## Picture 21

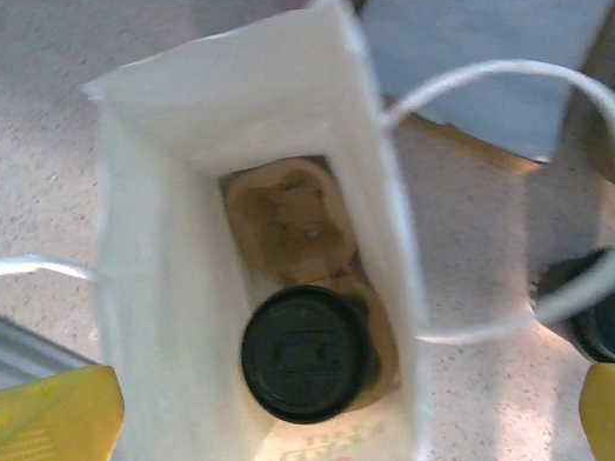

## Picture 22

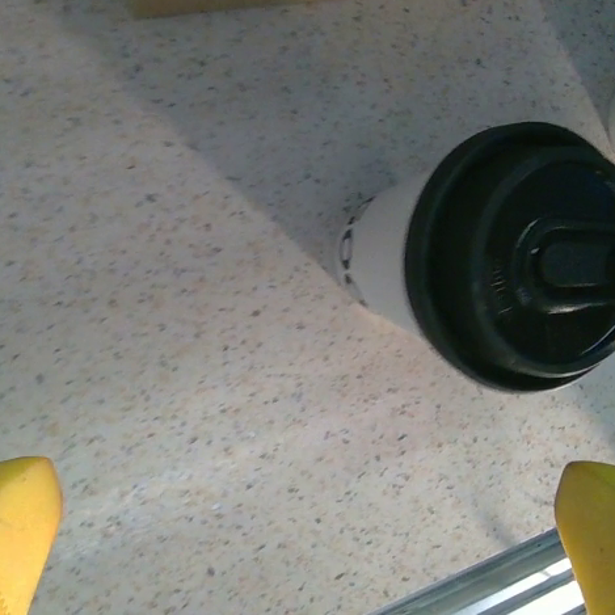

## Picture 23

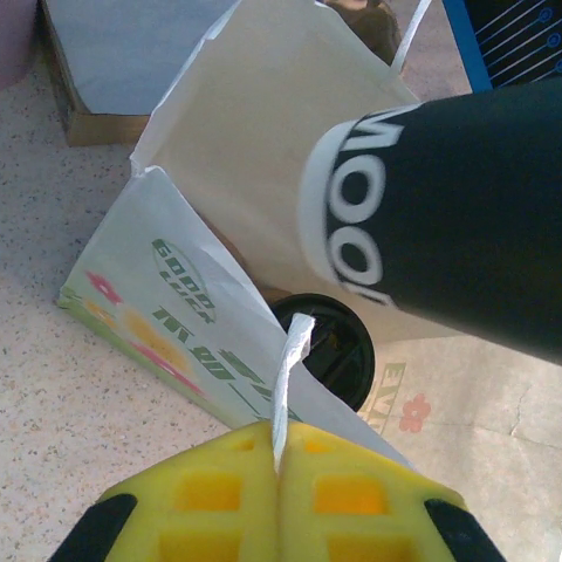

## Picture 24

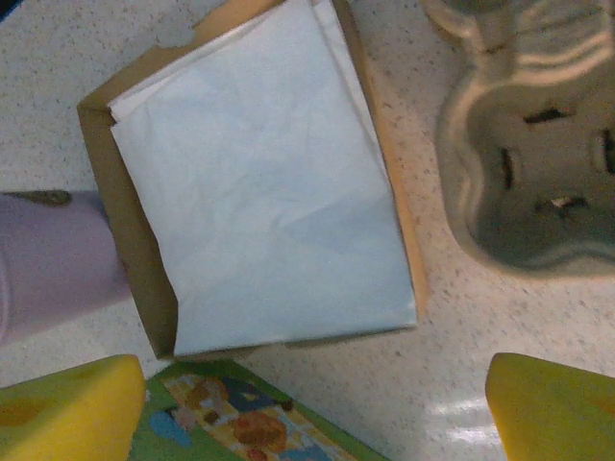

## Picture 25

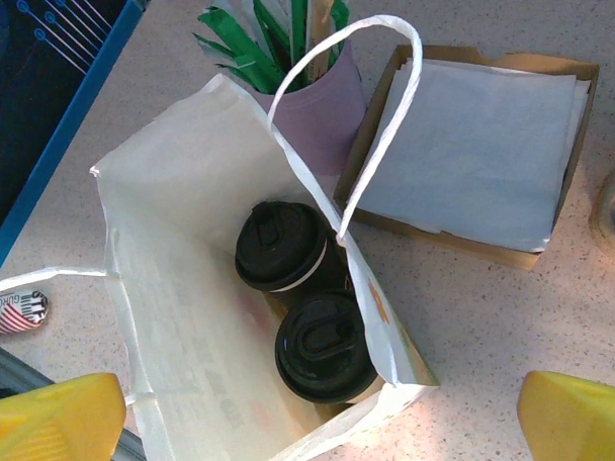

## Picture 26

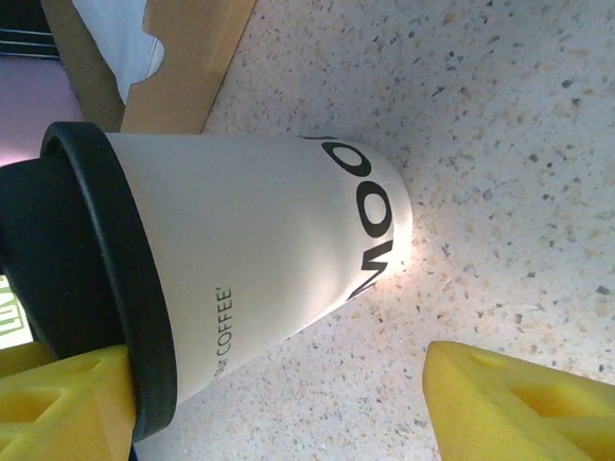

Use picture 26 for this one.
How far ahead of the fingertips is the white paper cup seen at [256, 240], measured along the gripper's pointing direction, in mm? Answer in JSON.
{"estimate_mm": 18}
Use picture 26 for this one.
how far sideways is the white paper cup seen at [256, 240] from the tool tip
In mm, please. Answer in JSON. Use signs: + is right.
{"right_mm": -7}
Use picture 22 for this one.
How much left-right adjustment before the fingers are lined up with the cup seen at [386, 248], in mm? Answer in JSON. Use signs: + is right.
{"right_mm": 28}
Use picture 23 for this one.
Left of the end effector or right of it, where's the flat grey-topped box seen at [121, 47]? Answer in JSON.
{"estimate": "left"}
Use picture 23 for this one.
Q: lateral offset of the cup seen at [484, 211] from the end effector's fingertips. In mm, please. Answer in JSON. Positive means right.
{"right_mm": 47}
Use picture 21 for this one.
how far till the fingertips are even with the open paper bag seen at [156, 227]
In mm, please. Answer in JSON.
{"estimate_mm": 143}
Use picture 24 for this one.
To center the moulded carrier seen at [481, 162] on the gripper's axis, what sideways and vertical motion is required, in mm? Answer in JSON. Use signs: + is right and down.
{"right_mm": 78, "down_mm": -25}
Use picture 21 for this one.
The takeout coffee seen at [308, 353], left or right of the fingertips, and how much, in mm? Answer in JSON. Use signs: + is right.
{"right_mm": -24}
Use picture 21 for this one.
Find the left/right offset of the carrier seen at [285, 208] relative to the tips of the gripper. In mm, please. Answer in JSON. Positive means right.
{"right_mm": -56}
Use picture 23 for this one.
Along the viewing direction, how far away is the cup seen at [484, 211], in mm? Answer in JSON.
{"estimate_mm": 105}
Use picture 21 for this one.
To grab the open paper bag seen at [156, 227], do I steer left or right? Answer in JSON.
{"estimate": "left"}
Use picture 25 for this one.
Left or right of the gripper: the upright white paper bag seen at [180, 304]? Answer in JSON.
{"estimate": "left"}
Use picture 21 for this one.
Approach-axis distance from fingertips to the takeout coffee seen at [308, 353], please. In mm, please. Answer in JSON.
{"estimate_mm": 153}
